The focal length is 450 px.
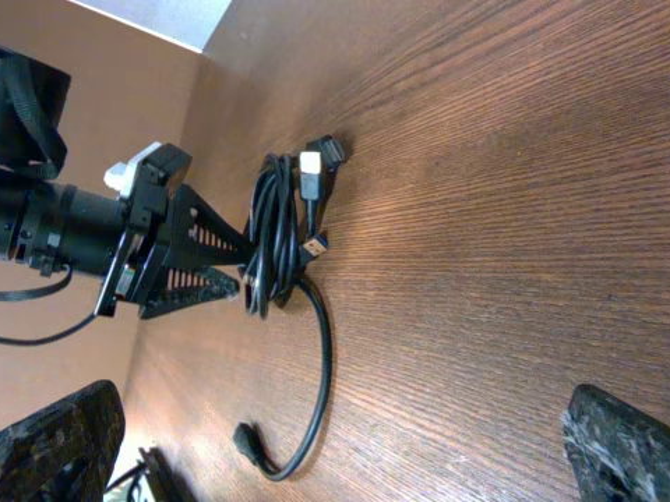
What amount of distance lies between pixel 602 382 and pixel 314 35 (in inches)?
14.78

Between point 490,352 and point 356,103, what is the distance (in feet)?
0.661

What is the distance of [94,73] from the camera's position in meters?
0.911

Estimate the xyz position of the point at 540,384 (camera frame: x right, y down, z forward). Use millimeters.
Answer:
(70, 45, 152)

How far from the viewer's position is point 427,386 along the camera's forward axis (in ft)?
0.645

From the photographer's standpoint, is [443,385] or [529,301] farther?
[443,385]

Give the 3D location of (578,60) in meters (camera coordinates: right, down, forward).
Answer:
(0.091, -0.071, 0.165)

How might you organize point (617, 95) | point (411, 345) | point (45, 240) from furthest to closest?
point (45, 240)
point (411, 345)
point (617, 95)

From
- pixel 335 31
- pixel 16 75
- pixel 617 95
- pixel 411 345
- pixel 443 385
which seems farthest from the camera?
pixel 335 31

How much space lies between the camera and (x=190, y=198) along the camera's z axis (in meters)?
0.327

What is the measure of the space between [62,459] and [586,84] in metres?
0.186

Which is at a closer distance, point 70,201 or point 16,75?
point 16,75

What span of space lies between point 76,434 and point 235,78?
635mm

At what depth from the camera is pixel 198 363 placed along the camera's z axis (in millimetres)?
500

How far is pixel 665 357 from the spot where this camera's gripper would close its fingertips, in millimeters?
93

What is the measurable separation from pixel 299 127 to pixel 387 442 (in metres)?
0.275

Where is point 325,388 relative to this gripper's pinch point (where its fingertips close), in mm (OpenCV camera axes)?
(-7, 46, 170)

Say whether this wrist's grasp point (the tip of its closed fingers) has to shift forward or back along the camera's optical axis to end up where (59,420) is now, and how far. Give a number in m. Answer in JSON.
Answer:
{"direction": "back", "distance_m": 0.019}

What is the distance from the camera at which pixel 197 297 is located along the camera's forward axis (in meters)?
0.358

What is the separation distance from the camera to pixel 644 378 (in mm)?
125

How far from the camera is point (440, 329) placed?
19.8 cm

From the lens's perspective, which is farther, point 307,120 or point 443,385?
point 307,120

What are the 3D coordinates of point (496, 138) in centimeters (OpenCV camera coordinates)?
(6.9, -4.8, 19.3)

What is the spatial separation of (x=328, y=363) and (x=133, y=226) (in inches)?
5.77

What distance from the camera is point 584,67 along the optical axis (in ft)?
0.533

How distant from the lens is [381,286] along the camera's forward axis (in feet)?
0.791

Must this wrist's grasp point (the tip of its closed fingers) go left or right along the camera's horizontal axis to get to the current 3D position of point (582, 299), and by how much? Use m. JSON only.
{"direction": "right", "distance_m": 0.079}
